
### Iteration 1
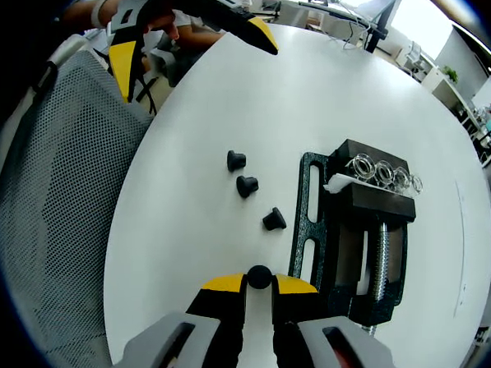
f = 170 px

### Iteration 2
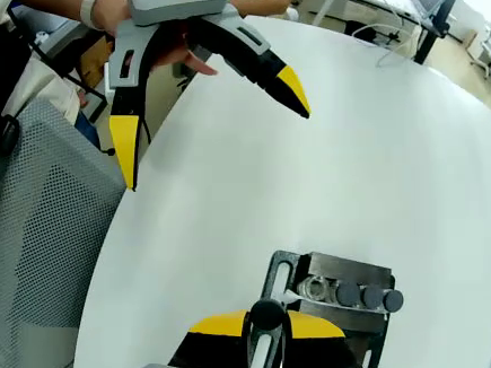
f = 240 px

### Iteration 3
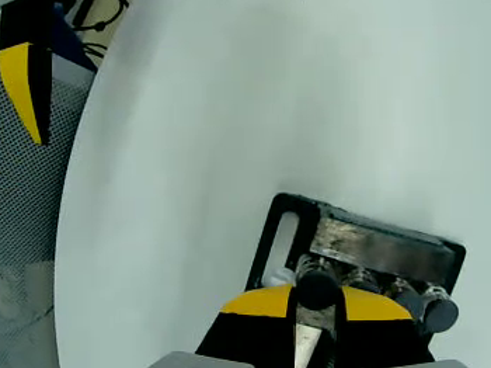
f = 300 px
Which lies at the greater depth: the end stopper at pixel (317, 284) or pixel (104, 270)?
pixel (104, 270)

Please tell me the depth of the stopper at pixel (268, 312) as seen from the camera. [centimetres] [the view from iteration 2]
11.2

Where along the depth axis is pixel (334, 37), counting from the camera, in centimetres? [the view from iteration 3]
18.0

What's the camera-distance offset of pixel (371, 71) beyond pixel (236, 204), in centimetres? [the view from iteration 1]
11.9

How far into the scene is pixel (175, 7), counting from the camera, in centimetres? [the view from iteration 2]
13.7

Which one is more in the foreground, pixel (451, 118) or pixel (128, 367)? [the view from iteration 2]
pixel (128, 367)

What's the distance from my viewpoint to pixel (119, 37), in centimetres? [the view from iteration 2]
13.7

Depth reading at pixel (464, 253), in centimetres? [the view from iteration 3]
15.4

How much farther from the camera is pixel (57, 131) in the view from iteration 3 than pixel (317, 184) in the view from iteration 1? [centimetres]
8.8

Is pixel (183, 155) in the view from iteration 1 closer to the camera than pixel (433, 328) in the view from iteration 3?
no

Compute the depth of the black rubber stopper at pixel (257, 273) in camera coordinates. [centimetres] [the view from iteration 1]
10.5

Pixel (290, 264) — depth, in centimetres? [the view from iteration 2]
21.7

